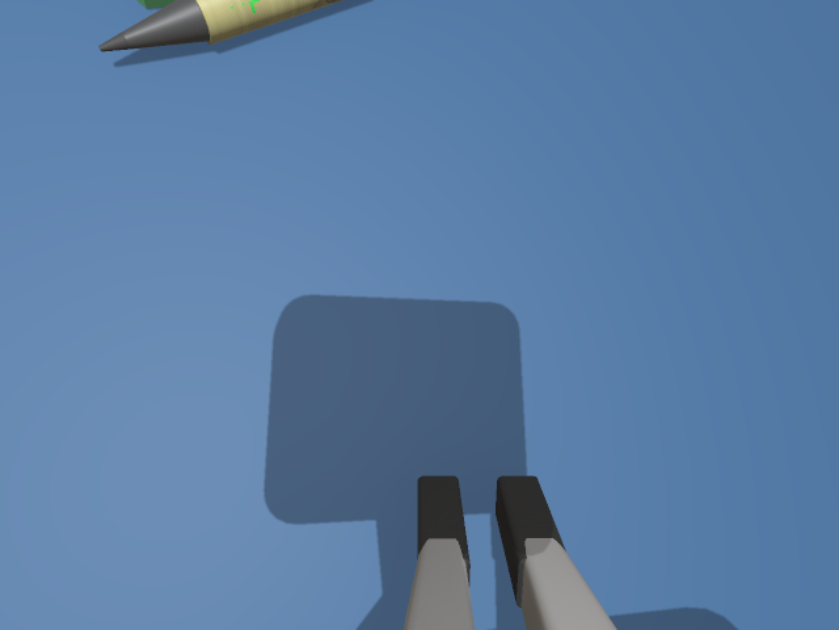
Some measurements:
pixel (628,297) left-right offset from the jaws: right 0.04 m
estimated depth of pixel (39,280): 0.10 m
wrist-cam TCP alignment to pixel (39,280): left 0.09 m and up 0.04 m
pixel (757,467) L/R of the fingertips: right
